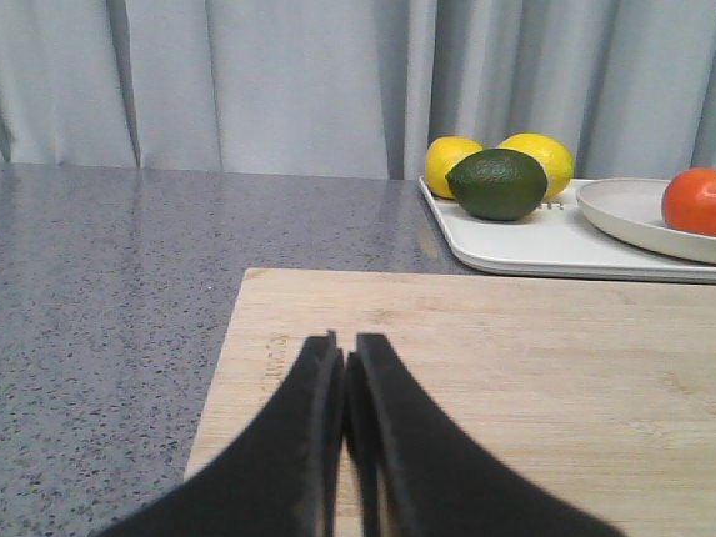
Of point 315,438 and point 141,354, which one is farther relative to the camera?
point 141,354

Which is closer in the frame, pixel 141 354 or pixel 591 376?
pixel 591 376

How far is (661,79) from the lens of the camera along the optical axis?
27.29 inches

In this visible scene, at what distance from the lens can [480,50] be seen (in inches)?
26.19

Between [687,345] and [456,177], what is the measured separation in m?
0.261

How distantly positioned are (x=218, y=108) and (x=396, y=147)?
8.05 inches

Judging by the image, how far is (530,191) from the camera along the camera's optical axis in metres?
0.531

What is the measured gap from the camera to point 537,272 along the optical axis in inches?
17.23

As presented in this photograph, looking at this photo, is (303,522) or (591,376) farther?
(591,376)

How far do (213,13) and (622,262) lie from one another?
1.500 ft

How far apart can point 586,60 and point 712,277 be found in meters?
0.337

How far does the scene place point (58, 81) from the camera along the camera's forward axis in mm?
616

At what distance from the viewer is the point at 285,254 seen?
0.455m

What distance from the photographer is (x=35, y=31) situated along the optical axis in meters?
0.602

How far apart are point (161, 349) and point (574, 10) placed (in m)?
0.574

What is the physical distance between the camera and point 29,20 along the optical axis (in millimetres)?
598

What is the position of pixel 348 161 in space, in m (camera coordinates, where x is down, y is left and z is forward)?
(-0.121, 0.011, 0.684)

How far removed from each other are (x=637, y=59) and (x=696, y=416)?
552 millimetres

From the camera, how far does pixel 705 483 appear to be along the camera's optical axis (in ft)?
0.748

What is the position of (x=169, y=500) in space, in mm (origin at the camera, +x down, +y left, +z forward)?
(25, 20, 67)

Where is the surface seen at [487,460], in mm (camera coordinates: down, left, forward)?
(23, -16, 77)

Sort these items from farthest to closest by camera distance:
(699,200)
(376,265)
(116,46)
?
1. (116,46)
2. (699,200)
3. (376,265)

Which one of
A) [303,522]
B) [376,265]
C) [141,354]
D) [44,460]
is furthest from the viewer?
[376,265]
